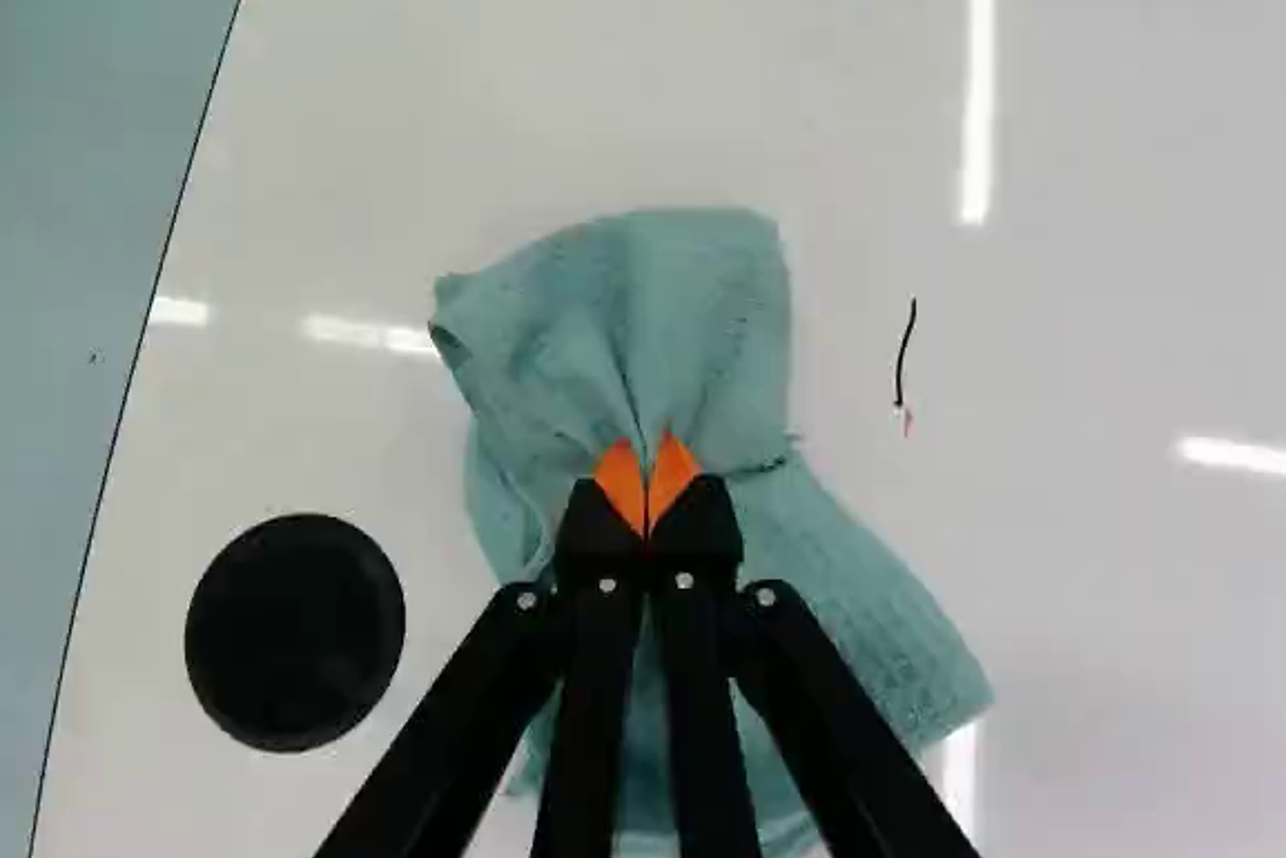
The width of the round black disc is 0.088 m.
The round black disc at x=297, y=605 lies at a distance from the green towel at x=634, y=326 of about 0.175 m.
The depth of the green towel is 0.199 m.
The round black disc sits 0.211 m from the camera.
